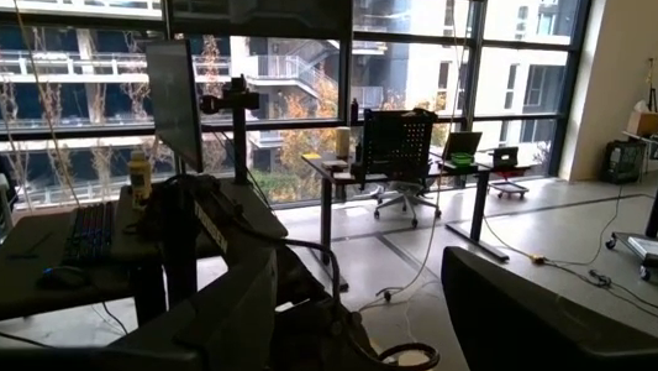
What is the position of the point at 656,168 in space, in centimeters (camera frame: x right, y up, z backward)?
(437.8, 22.2, -530.9)

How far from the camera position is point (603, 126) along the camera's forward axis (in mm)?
4929

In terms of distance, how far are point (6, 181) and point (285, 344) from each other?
8.731 ft

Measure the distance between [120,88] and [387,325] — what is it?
2.818m

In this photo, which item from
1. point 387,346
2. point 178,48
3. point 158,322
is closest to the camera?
point 158,322

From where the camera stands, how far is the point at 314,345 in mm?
386

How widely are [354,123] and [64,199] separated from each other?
107.22 inches

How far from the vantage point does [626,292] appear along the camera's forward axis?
2.724 metres

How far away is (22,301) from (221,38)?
2940 millimetres

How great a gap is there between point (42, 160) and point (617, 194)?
19.781 feet

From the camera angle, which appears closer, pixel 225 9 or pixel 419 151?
pixel 419 151

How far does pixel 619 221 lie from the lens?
3945mm

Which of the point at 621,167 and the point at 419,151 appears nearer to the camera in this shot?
the point at 419,151

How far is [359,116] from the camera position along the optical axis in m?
4.104

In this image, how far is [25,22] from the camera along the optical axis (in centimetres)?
299.2

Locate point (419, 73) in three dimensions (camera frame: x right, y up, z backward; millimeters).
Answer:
(954, 1182, -4251)

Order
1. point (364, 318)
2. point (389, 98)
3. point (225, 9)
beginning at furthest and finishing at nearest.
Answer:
point (389, 98)
point (225, 9)
point (364, 318)

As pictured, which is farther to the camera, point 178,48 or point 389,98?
point 389,98

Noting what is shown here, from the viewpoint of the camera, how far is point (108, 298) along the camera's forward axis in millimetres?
995

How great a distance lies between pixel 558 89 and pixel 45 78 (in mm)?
5439

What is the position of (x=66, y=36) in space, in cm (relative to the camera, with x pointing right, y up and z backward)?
(-205.5, 116.1, -310.1)

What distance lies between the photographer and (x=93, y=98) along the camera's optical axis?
3266mm

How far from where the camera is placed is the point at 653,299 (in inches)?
103.74
